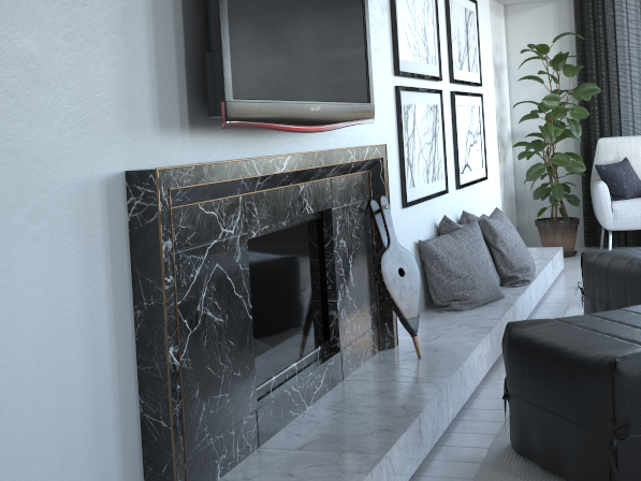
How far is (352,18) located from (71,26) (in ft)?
4.65

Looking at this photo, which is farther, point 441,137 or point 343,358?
point 441,137

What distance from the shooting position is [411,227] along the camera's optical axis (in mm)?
4187

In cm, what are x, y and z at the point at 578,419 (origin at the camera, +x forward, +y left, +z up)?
(249, -67, -46)

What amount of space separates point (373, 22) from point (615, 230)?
3.27m

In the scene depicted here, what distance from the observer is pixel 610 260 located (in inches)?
160

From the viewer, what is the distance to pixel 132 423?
2094 millimetres

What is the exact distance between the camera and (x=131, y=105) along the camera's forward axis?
6.84ft

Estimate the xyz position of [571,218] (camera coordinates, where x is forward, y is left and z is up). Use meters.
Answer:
(6.85, -1.82, 0.16)

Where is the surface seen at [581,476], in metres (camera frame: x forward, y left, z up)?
(2.50, -0.67, -0.60)

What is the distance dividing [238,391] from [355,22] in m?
1.34

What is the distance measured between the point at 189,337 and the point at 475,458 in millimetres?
1042

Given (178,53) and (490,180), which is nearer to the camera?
(178,53)

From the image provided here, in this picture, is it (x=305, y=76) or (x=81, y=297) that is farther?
(x=305, y=76)

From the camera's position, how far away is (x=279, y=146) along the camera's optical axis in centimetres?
284

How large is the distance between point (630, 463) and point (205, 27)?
153 cm

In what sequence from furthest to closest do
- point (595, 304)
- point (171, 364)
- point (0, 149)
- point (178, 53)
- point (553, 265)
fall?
point (553, 265), point (595, 304), point (178, 53), point (171, 364), point (0, 149)

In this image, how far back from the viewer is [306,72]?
273cm

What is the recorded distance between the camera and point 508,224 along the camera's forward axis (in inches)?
194

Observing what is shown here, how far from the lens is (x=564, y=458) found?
102 inches

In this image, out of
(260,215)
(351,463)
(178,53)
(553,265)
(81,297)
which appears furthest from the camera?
(553,265)

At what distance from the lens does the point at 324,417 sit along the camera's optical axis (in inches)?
111

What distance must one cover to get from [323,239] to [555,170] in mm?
3827
